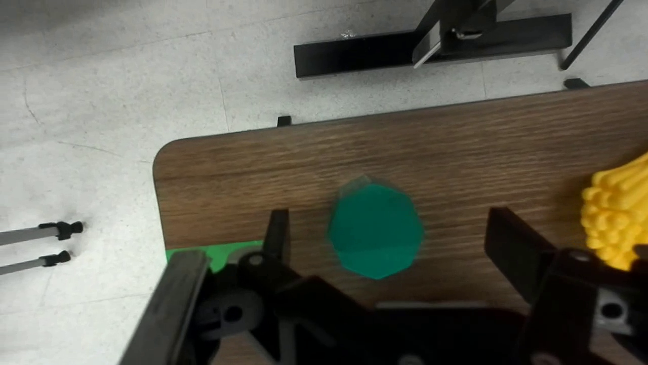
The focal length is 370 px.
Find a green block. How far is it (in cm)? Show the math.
Location: (376, 230)
Endpoints: (332, 213), (419, 248)
Span in pixels = sqrt((419 - 332)^2 + (248 - 213)^2) = 94 px
Physical span ≈ 3.7 cm
Depth = focal length * physical span / span in pixels = 370 * 3.7 / 94 = 14.6 cm
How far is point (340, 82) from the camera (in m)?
0.85
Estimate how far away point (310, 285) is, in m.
0.10
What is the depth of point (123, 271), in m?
0.95
